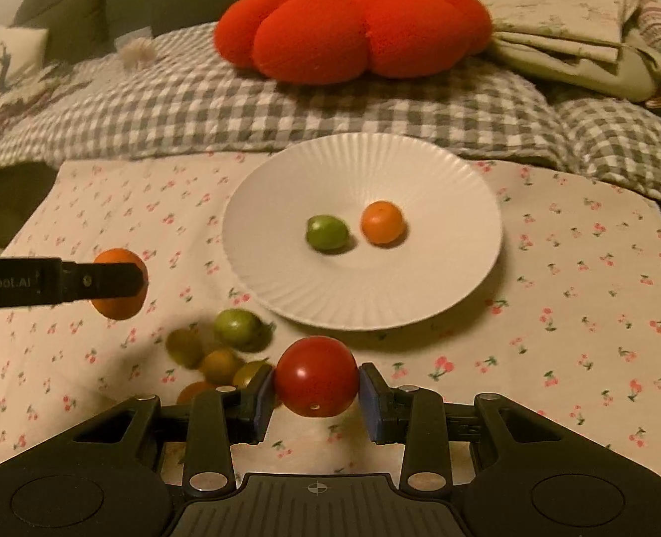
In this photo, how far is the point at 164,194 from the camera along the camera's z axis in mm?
386

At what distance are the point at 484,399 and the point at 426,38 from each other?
1.193ft

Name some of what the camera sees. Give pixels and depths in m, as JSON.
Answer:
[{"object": "small orange fruit", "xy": [382, 221], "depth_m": 0.285}, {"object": "green fruit", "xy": [327, 233], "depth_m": 0.284}, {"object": "red tomato", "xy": [315, 375], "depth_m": 0.128}, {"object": "big red tomato-shaped cushion", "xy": [353, 23], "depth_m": 0.322}, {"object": "plate", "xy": [362, 298], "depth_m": 0.246}, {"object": "grey checked blanket", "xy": [218, 103], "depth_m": 0.410}]

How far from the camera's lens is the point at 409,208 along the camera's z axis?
31.4cm

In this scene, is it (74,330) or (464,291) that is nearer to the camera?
(464,291)

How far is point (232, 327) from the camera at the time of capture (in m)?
0.24

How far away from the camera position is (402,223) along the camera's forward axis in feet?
0.95

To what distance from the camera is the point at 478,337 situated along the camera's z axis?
23.9cm

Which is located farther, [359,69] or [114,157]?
[114,157]

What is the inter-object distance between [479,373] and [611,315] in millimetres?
132

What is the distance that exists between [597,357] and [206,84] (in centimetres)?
51.2

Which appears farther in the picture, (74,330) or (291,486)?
(74,330)

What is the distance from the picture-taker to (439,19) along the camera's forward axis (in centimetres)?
31.8

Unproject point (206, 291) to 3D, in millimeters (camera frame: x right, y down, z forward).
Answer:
(-99, 18, 286)

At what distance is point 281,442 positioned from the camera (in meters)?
0.21

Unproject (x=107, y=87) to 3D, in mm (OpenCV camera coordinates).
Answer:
(-379, -319, 503)

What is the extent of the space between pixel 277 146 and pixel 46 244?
309mm

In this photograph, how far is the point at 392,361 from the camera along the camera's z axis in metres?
0.23
